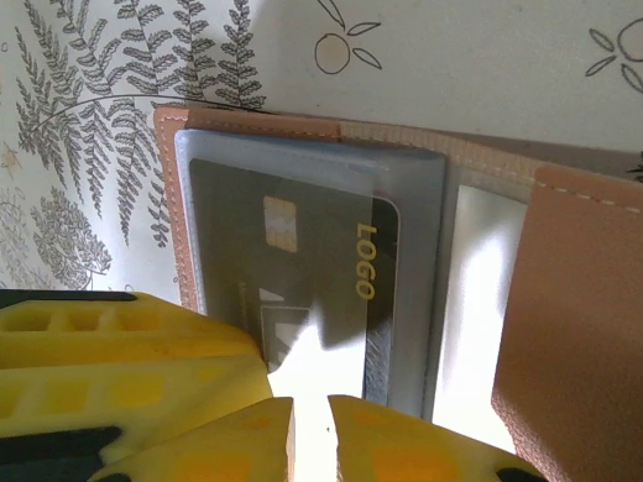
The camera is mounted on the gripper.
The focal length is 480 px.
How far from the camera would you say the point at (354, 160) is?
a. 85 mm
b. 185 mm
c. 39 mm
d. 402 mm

a

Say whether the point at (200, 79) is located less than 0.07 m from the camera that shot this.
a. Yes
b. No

b

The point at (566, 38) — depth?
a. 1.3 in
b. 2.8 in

b

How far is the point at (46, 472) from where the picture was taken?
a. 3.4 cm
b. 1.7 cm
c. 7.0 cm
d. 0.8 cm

c

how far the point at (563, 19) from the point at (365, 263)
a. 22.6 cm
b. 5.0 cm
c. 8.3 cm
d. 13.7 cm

b

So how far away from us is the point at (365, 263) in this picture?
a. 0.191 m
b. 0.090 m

b

